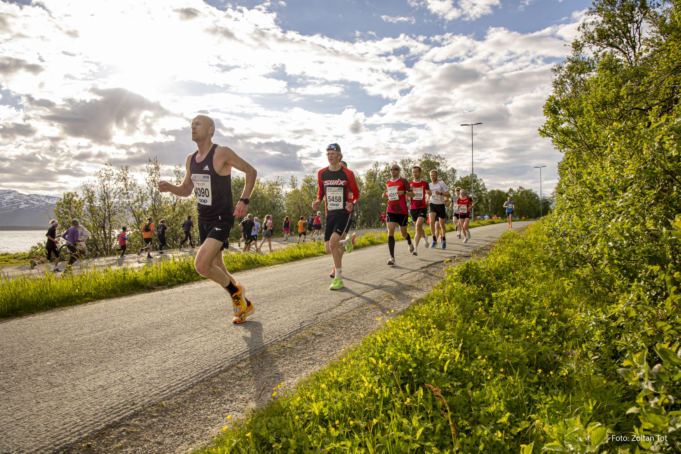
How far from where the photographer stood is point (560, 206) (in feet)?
19.3

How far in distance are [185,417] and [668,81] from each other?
7906 millimetres

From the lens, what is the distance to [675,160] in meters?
2.08

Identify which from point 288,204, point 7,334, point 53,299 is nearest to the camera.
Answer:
point 7,334

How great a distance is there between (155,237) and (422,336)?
47336mm

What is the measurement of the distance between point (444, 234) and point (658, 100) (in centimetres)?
625

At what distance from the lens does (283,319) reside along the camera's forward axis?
4.01m

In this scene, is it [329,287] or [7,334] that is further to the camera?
[329,287]

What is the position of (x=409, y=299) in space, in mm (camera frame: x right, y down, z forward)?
(987, 1038, 4734)

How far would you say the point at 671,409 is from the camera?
144 cm

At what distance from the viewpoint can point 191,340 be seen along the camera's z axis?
338cm

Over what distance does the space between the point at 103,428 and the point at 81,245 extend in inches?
485

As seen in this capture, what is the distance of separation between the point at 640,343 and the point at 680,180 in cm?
111

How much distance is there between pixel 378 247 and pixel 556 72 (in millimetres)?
25439

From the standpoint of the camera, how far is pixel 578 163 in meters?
4.88

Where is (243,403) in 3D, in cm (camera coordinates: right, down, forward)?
(-67, 122, 231)

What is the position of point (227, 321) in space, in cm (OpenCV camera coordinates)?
(-136, 113, 399)

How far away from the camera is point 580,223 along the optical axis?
3.94m

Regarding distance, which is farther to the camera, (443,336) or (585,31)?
(585,31)

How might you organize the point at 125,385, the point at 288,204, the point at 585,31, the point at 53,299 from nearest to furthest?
1. the point at 125,385
2. the point at 53,299
3. the point at 585,31
4. the point at 288,204

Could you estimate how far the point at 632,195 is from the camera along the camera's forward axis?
7.23 feet

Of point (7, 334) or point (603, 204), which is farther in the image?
point (7, 334)

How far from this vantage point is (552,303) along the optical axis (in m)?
4.16
